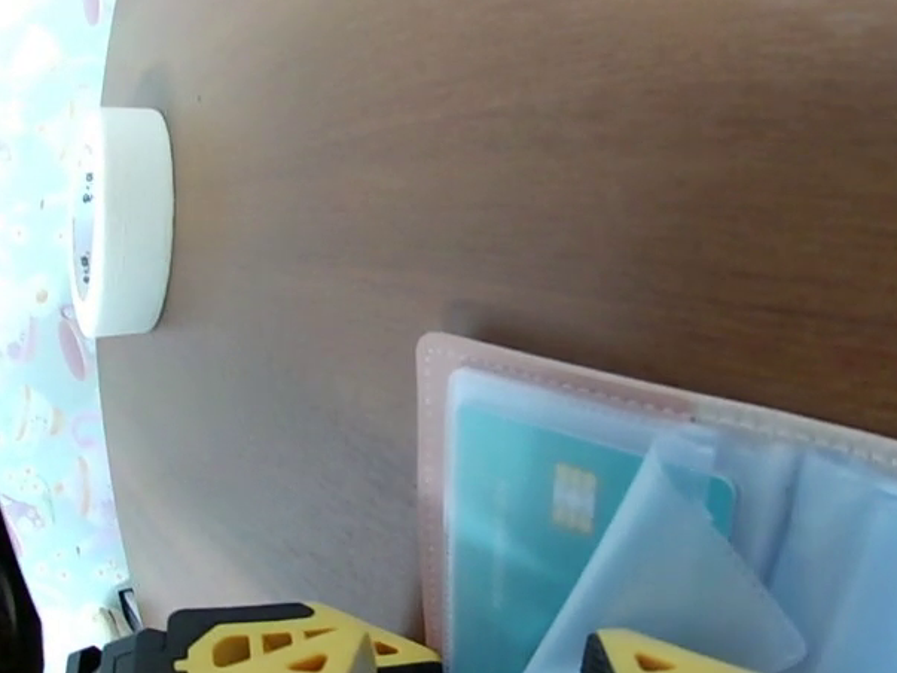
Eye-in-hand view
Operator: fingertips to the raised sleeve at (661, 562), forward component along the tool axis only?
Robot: 0.4 in.
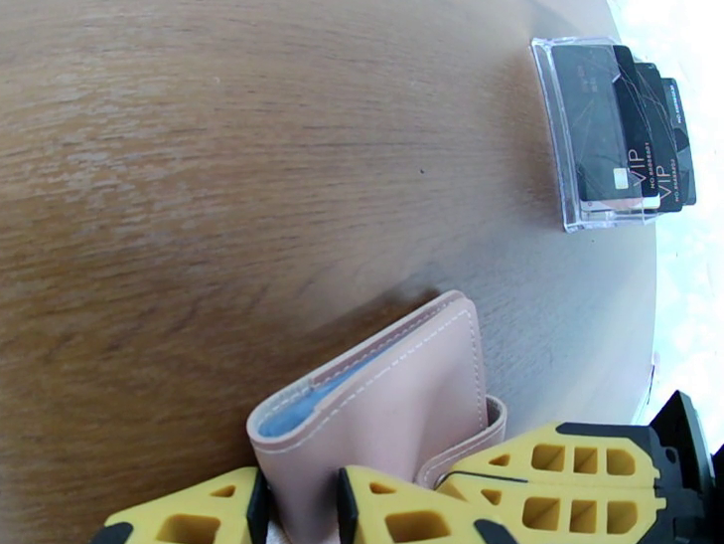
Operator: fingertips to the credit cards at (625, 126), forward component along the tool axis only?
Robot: 4.3 in.
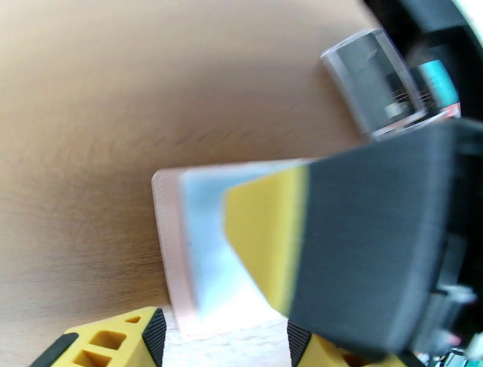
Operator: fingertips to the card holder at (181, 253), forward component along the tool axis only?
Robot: 2.0 in.
